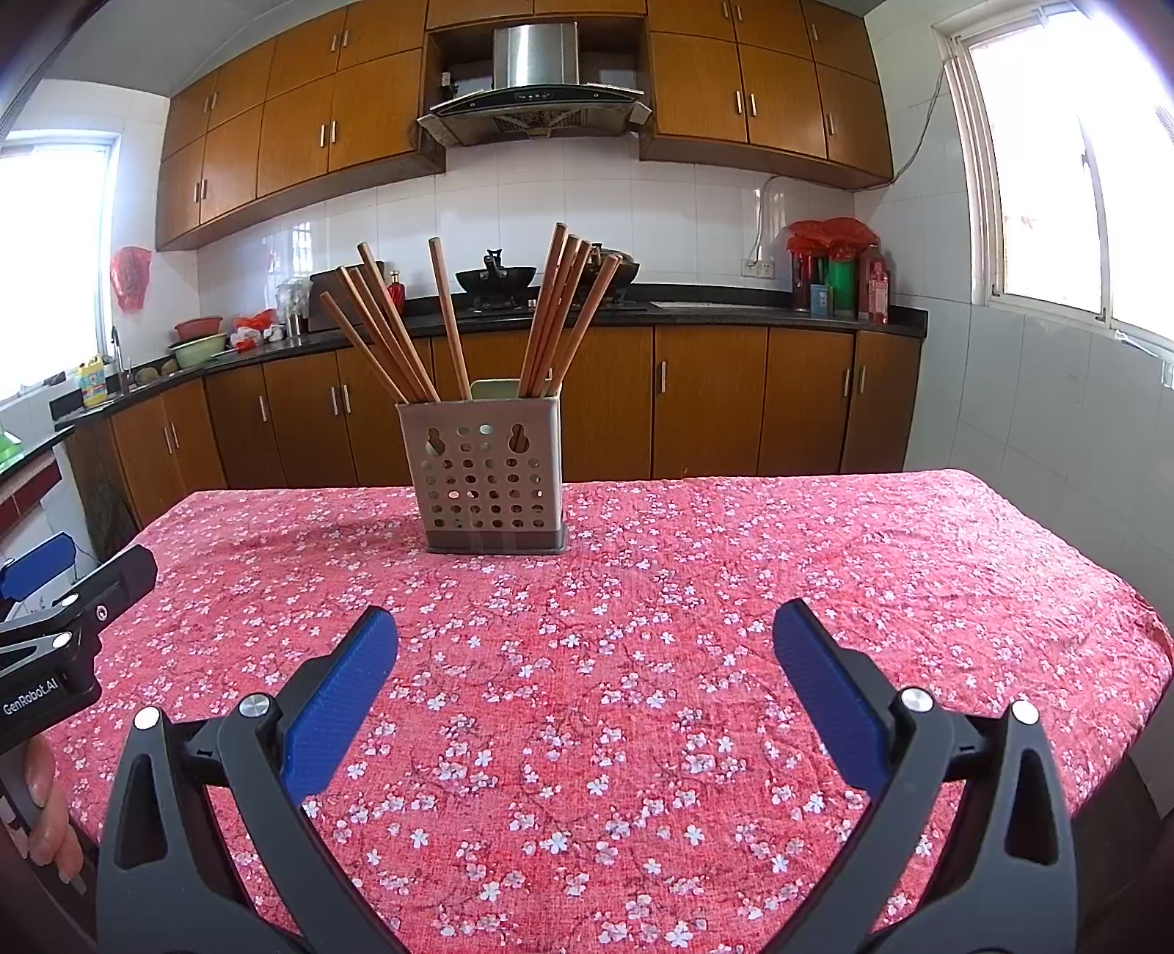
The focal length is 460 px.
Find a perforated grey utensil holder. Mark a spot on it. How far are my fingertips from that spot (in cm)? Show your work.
Where the fingertips would meet: at (589, 602), depth ≈ 12.9 cm
Perforated grey utensil holder: at (483, 459), depth ≈ 35.5 cm
Forward = object depth - fingertip depth = 35.5 - 12.9 = 22.6 cm
Right of the fingertips ≈ -8.3 cm
Down from the fingertips ≈ -5.1 cm
Total distance = √(forward² + right² + down²) = √(22.6² + (-8.3)² + (-5.1)²) = 24.6 cm
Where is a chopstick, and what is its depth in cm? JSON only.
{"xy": [609, 266], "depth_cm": 26.9}
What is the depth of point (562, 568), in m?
0.371
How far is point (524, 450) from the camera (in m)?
0.354
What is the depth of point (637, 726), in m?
0.224
